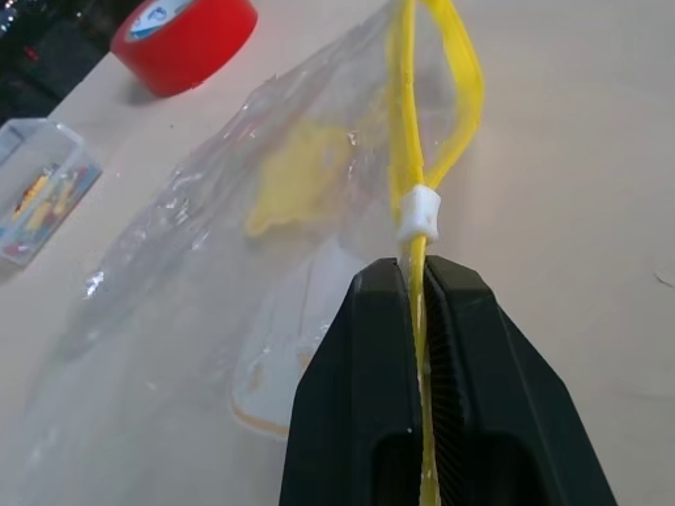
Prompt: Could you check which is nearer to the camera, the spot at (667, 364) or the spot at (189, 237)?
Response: The spot at (667, 364).

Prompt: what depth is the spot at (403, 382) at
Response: Approximately 63 mm.

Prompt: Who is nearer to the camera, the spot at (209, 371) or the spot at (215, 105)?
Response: The spot at (209, 371).

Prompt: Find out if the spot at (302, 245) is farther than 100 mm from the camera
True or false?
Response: True.

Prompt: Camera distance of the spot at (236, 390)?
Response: Approximately 180 mm.

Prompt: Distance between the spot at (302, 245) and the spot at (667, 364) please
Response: Approximately 127 mm.

